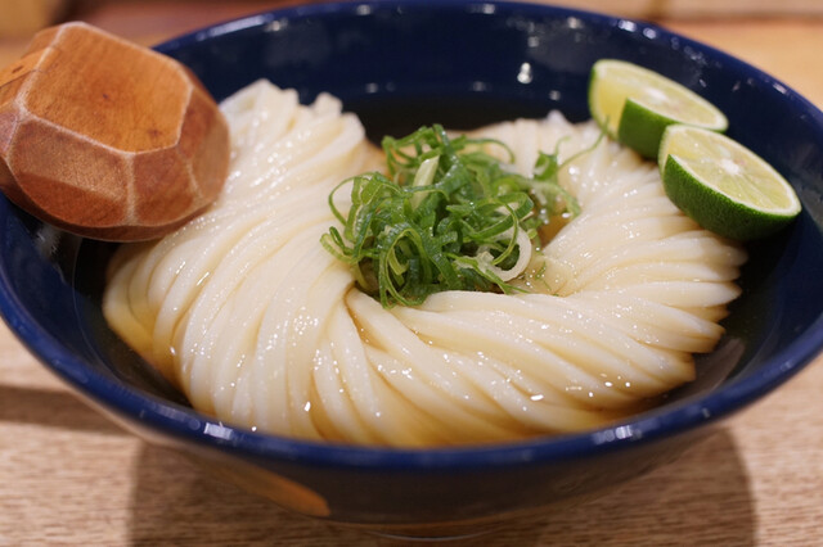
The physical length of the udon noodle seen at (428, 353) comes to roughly 5.9 inches.
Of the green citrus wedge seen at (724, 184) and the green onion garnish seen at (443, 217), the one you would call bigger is the green onion garnish.
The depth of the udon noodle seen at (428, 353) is 9.9 inches.
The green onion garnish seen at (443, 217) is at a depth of 11.1 inches.
